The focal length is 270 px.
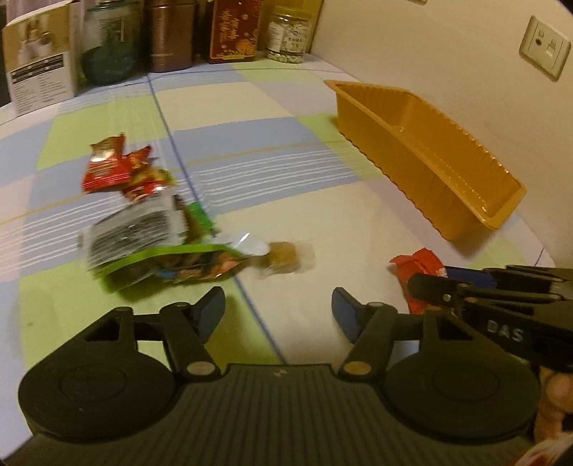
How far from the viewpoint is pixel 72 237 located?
0.571 feet

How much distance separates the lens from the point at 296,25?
474 millimetres

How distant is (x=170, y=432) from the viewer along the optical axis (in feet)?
0.123

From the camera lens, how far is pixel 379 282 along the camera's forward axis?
0.659 feet

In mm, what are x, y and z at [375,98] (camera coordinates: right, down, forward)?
(148, -194, 355)

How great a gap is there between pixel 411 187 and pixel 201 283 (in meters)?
0.232

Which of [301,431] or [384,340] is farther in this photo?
[384,340]

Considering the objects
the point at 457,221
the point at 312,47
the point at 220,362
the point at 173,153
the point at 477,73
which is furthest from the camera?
the point at 312,47

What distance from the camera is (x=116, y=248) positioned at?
6.02 inches

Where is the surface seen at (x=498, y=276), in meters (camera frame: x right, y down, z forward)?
(0.158, 0.036, 0.142)

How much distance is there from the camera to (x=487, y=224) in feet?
0.577

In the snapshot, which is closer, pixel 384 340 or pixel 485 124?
pixel 384 340

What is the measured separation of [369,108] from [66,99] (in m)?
0.510

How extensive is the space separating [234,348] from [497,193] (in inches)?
15.79

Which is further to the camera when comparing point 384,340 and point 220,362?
point 220,362

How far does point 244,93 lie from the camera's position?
15.29 inches

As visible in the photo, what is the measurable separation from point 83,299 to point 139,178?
0.392ft

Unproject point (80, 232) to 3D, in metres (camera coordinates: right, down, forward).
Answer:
(-0.162, 0.004, 0.177)

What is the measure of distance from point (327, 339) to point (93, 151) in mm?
260

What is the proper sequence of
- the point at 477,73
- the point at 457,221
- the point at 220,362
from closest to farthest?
the point at 220,362 → the point at 457,221 → the point at 477,73

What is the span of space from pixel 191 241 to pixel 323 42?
0.690 metres

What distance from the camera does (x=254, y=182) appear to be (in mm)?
253

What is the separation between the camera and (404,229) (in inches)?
9.70
